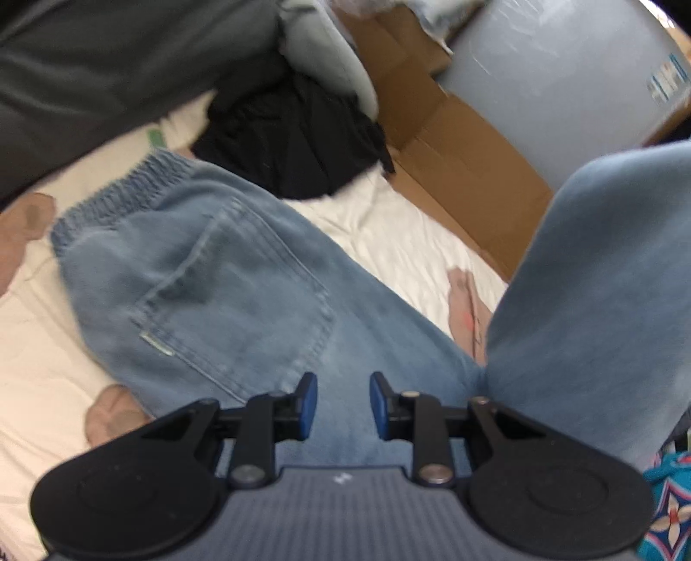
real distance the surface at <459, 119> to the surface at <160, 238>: 64.9 centimetres
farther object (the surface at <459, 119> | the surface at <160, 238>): the surface at <459, 119>
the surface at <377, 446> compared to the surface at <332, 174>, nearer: the surface at <377, 446>
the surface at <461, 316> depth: 48.7 centimetres
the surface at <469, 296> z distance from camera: 52.8 centimetres
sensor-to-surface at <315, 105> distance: 41.1 centimetres
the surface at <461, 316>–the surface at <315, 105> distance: 40.3 centimetres
